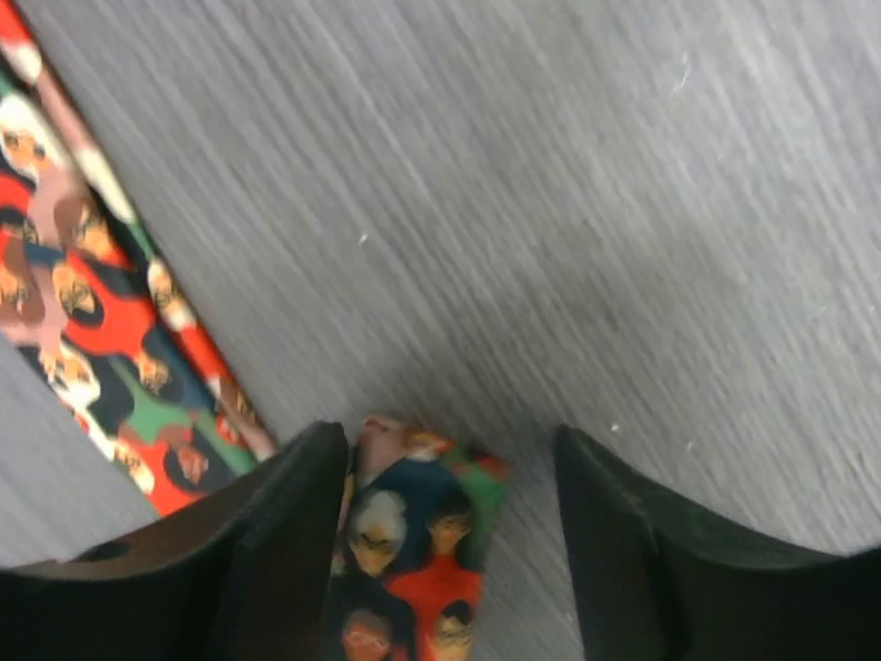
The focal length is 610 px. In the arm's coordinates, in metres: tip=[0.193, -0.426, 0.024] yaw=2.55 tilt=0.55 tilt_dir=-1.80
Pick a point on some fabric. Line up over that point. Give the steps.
Fabric: at (68, 274)
Where the gripper would land: (449, 437)
Offset right in the image ≈ -0.099 m
Offset up in the image ≈ 0.036 m
Image right, in the arm's axes = (cos(yaw), sin(yaw)) = (cos(2.55), sin(2.55)) = (-0.830, 0.558)
Image up, in the arm's axes = (-sin(yaw), cos(yaw)) = (-0.558, -0.830)
Move = offset right · image right + offset up · image up = -0.099 · (-0.830, 0.558) + 0.036 · (-0.558, -0.830) = (0.062, -0.085) m
Goal = tip + move = (0.193, -0.426) + (0.062, -0.085) = (0.255, -0.511) m
Distance to move = √(0.062² + (-0.085)²) = 0.105 m
Lined up to begin with (within 0.02 m)? 0.105 ≥ 0.02, so no
